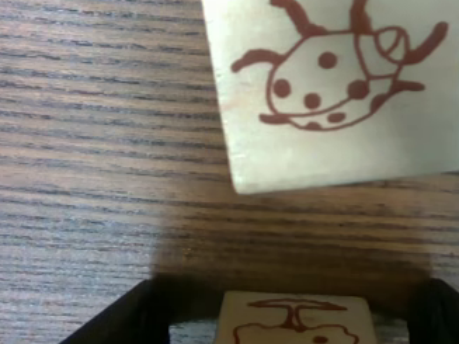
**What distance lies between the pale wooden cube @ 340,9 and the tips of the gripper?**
66mm from the fingertips.

